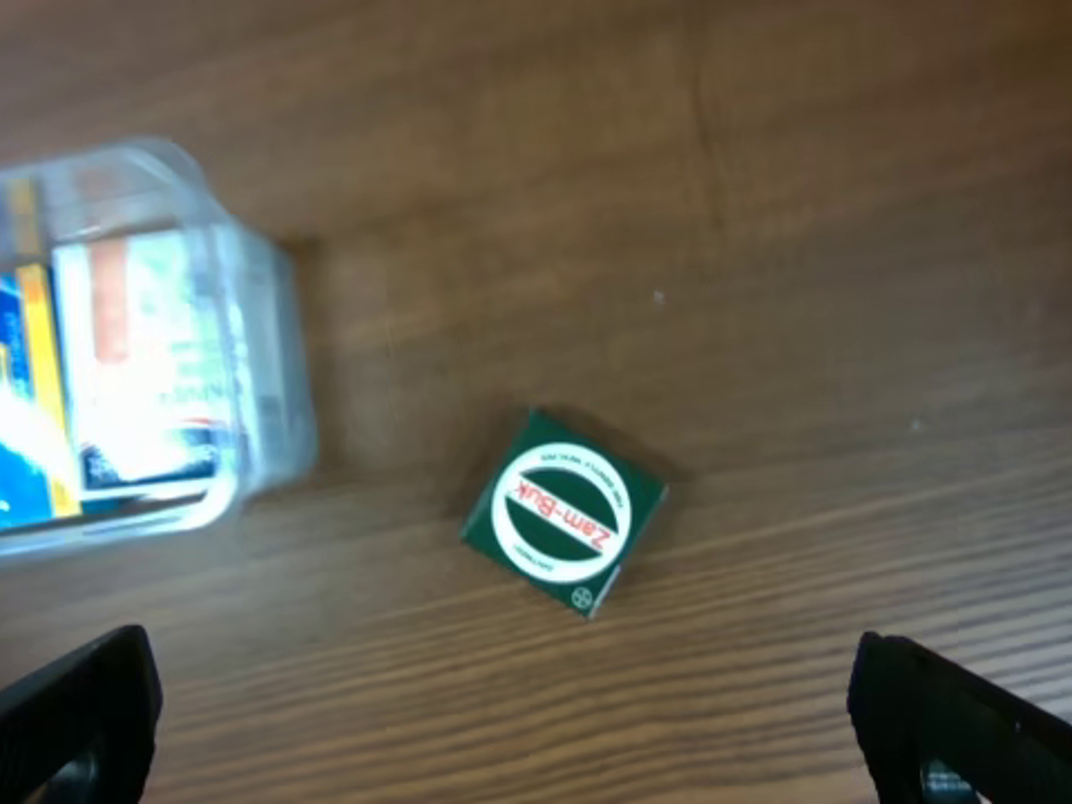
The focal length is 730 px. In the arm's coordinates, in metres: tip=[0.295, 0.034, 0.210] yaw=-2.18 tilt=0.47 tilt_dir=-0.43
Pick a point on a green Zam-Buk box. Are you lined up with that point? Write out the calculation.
Green Zam-Buk box: pixel (566, 505)
Going straight down, the gripper lands at: (568, 502)
Error right in the picture: about -0.001 m
Error up in the picture: about -0.001 m
Picture right, in the arm's axes = (cos(yaw), sin(yaw)) = (cos(-2.18), sin(-2.18)) = (-0.572, -0.820)
Picture up, in the arm's axes = (-sin(yaw), cos(yaw)) = (0.820, -0.572)
Move = error right * picture right + error up * picture up = -0.001 * (-0.572, -0.820) + (-0.001) * (0.820, -0.572) = (0.000, 0.001) m
Target = tip + move = (0.295, 0.034) + (0.000, 0.001) = (0.295, 0.035) m
Length of the move = sqrt(0.000^2 + 0.001^2) = 0.001 m
Lined up (within 0.02 m)? 0.001 < 0.02, so yes
